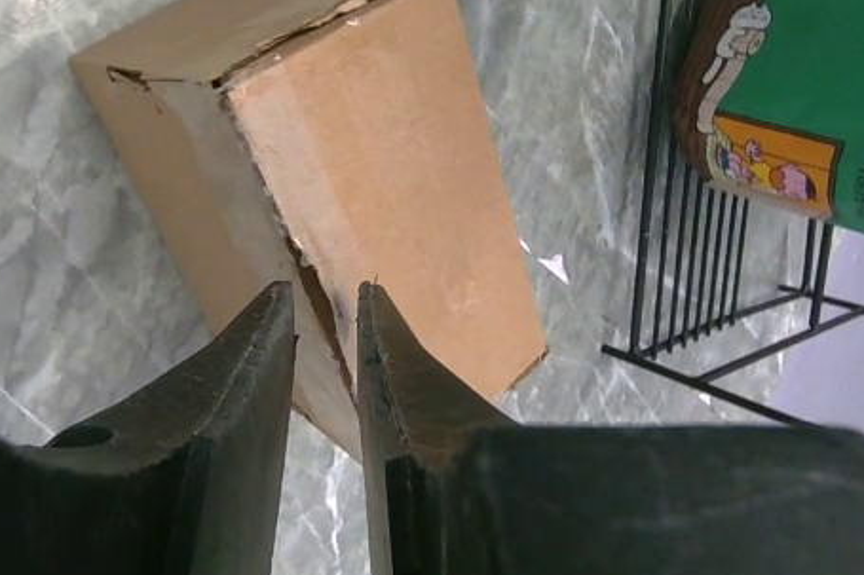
[request] The green bag seen at (809, 93): which way does the box seen at (293, 114) have to move to get there, right or left?
[reply] right
[request] Does the green bag seen at (809, 93) have to move farther from or closer to the camera to get to the box seen at (293, 114)?
[reply] closer
